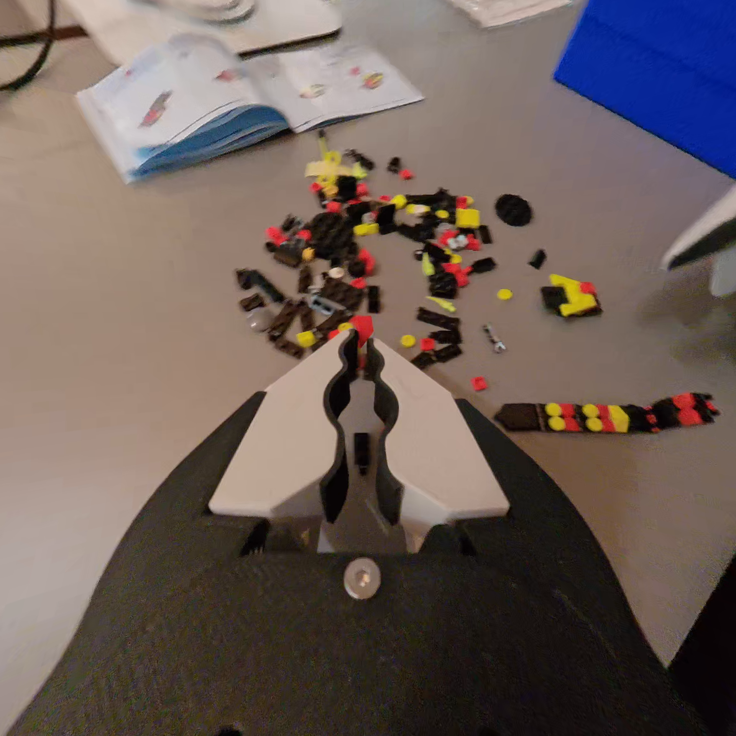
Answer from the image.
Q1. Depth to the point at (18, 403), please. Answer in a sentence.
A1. Its depth is about 6.0 inches.

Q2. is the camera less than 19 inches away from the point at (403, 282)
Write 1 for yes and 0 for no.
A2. 1

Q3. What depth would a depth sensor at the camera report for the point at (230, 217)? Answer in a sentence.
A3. It's 8.4 inches away.

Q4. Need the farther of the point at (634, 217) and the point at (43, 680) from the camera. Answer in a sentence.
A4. The point at (634, 217) is the more distant one.

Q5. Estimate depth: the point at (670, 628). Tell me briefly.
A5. Approximately 6.1 inches.

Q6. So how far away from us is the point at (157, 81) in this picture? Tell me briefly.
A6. 8.9 inches from the camera.

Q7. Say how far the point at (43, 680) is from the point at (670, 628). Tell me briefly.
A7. Close to 11.0 inches.

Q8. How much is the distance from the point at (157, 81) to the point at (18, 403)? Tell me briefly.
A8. Roughly 9.4 inches in a straight line.

